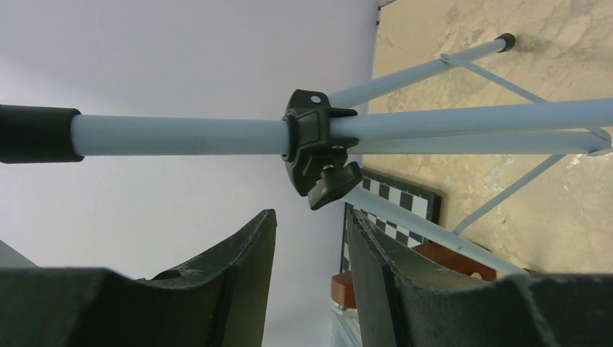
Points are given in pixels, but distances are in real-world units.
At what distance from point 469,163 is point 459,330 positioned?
17.08 inches

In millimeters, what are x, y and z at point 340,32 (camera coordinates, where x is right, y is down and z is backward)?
(63, -321, -689)

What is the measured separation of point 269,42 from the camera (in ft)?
2.131

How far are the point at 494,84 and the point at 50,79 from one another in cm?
71.2

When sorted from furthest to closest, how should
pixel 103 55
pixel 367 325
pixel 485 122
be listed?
pixel 103 55 → pixel 485 122 → pixel 367 325

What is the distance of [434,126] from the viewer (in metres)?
0.154

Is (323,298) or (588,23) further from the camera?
(323,298)

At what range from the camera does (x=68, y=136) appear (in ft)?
0.425

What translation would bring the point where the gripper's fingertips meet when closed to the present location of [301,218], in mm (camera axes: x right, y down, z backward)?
(-24, 74, -625)

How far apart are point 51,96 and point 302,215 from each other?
54.7 centimetres

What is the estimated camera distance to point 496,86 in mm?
389

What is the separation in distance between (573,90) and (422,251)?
245 mm

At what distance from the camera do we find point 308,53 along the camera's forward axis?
2.228 ft

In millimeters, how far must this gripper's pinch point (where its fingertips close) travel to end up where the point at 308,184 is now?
34

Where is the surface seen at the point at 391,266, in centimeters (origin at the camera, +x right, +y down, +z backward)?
(2.0, 2.3, -8.0)

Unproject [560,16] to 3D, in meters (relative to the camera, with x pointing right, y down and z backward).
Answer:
(0.256, -0.166, -0.319)

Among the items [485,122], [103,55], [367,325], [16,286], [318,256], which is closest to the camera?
[16,286]

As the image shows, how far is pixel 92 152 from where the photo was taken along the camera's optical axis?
0.448 feet

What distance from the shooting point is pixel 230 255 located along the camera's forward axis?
0.089 meters

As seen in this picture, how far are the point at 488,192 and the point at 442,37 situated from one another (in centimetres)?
25.1

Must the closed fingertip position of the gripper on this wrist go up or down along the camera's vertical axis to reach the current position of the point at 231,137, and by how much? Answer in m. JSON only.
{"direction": "up", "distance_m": 0.046}

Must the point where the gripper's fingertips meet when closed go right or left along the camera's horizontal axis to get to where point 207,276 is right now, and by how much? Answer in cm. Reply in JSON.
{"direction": "left", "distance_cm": 2.2}

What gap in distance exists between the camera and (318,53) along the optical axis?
2.249 feet

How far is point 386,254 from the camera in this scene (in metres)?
0.090

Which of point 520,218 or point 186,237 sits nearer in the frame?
point 520,218

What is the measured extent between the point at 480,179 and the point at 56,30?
0.722m

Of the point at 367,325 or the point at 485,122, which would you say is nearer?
the point at 367,325
